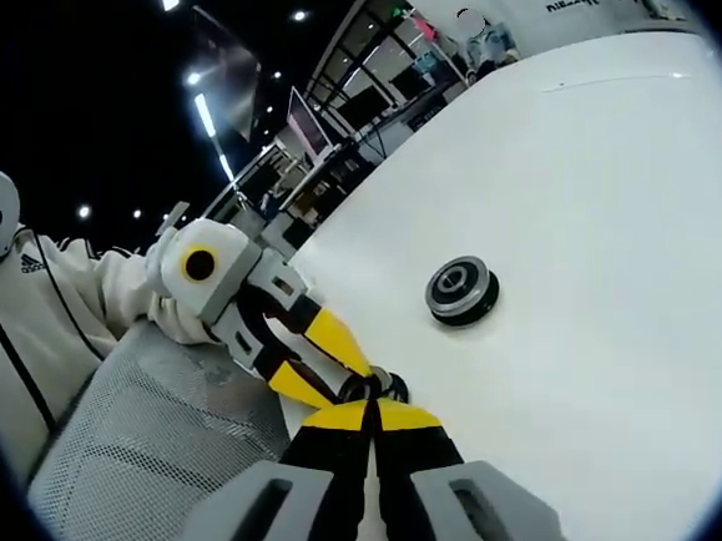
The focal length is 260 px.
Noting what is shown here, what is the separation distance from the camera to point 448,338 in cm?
14.4

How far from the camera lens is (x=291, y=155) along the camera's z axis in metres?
5.044

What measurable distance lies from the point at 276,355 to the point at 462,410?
11.5cm

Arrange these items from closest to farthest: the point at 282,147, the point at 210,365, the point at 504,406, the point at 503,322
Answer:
the point at 504,406, the point at 503,322, the point at 210,365, the point at 282,147

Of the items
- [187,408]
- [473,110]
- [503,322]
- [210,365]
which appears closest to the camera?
[503,322]

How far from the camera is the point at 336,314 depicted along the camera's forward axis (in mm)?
262

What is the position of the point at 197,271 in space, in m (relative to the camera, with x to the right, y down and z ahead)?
(-0.108, 0.000, 0.150)

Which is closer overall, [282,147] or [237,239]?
[237,239]

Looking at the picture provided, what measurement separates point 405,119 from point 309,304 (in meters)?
2.112

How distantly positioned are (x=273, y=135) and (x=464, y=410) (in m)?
6.099

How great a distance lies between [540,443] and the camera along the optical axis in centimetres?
6.7

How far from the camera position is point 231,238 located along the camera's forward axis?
0.535 ft

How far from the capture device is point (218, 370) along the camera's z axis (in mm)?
264

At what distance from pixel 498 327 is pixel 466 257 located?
0.048m

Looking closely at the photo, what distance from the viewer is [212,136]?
3108 mm

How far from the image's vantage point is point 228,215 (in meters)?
5.195

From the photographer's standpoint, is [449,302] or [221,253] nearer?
[449,302]

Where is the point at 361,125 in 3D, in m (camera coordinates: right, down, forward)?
(-0.003, -1.522, 2.469)

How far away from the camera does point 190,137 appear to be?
3.015 metres

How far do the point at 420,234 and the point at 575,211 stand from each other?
0.150 meters

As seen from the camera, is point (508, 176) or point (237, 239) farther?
point (508, 176)

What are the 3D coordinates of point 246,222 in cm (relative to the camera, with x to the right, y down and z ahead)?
(-237.0, -99.9, 503.8)

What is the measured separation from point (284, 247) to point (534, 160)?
396.8 cm
